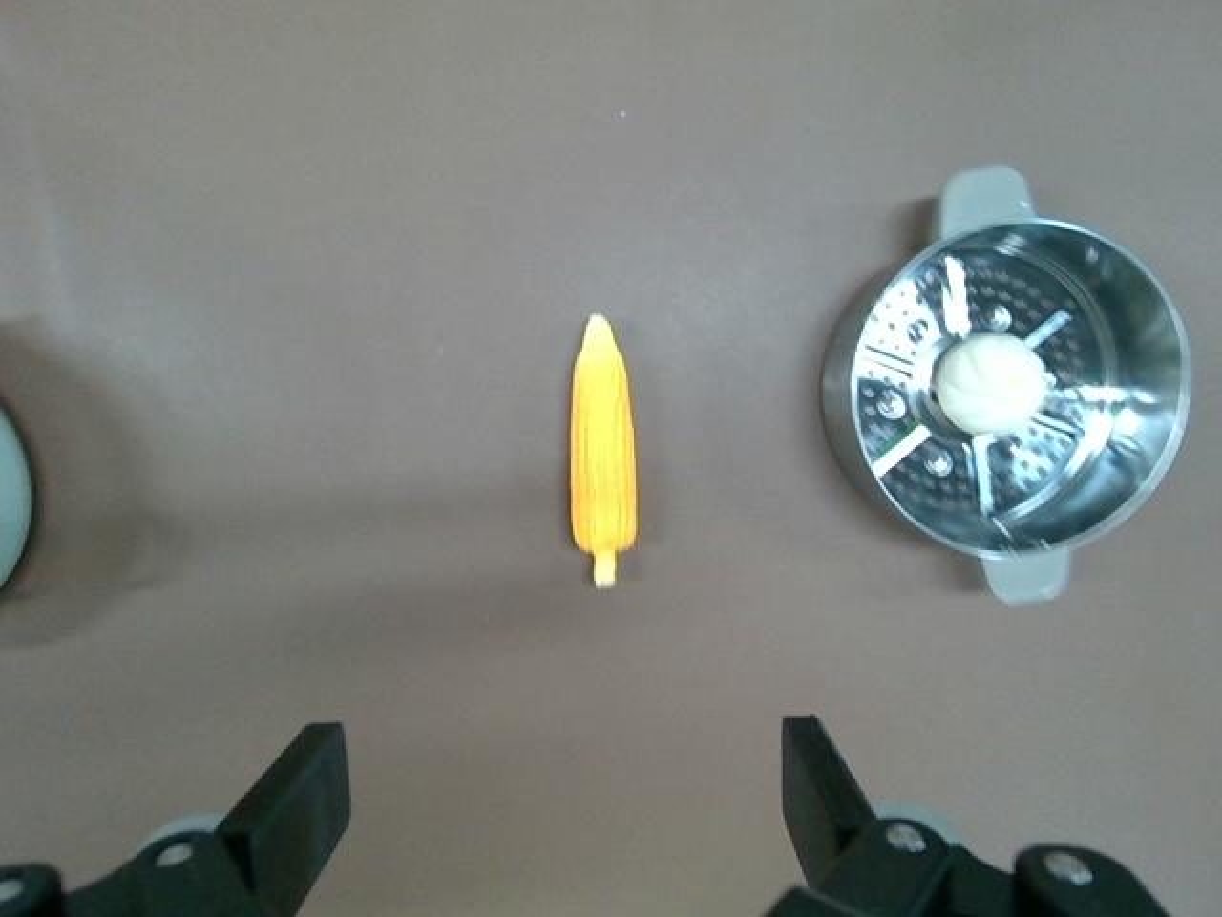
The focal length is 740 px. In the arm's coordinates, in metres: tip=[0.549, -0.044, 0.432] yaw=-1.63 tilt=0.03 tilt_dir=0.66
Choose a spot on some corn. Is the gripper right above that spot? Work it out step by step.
Corn: at (600, 438)
Where the gripper would land: (607, 494)
Offset right in the picture ≈ -0.004 m
Offset up in the picture ≈ 0.042 m
Picture right, in the arm's axes = (cos(yaw), sin(yaw)) = (cos(-1.63), sin(-1.63)) = (-0.059, -0.998)
Picture up, in the arm's axes = (-sin(yaw), cos(yaw)) = (0.998, -0.059)
Move = offset right × picture right + offset up × picture up = -0.004 × (-0.059, -0.998) + 0.042 × (0.998, -0.059) = (0.042, 0.002) m
New position = tip + move = (0.549, -0.044) + (0.042, 0.002) = (0.591, -0.042) m
Distance to move = √(0.042² + 0.002²) = 0.042 m
Lined up (within 0.02 m)? 0.042 ≥ 0.02, so no
